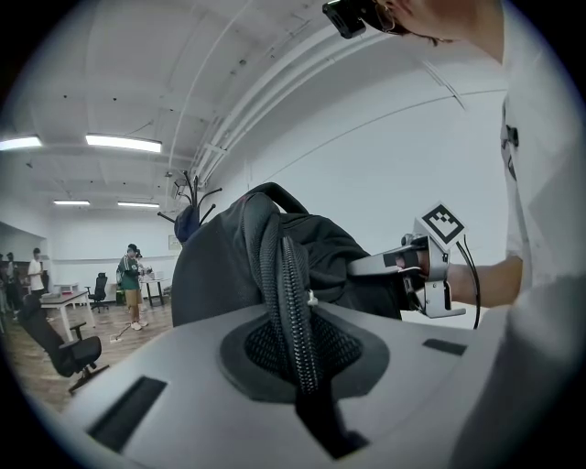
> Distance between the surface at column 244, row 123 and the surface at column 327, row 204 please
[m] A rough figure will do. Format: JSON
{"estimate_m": 1.3}
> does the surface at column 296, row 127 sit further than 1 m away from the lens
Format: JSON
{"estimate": true}
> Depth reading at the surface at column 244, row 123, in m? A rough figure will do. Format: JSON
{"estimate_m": 1.3}
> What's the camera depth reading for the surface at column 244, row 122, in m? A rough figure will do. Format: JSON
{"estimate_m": 1.2}
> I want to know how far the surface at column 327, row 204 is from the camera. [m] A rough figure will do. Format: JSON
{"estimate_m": 1.1}
